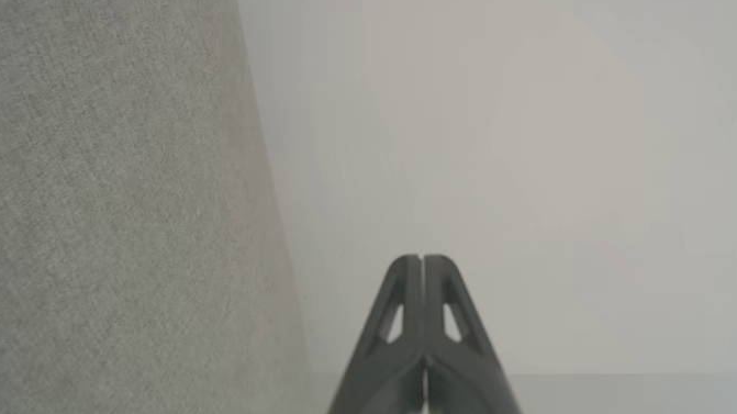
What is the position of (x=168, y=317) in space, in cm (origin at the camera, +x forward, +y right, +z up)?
(27.5, -9.5, -5.3)

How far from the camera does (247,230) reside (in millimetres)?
386

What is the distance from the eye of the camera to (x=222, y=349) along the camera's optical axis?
1.113ft

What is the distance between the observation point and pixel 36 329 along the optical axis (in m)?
0.194

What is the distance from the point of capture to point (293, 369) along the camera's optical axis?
0.527 m

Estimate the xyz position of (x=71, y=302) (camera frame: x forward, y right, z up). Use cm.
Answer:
(21.0, -10.7, -3.4)

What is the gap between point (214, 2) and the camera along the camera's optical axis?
34.1cm

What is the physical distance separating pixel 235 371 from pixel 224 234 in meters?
0.090

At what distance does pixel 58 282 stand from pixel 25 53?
7.9 centimetres

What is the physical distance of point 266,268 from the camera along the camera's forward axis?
17.18 inches

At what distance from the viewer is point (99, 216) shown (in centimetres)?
22.3

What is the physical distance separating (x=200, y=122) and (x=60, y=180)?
4.46 inches

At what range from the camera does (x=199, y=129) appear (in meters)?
0.307

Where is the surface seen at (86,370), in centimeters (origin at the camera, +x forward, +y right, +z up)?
(21.8, -10.6, -6.2)

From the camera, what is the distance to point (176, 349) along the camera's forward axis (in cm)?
28.2
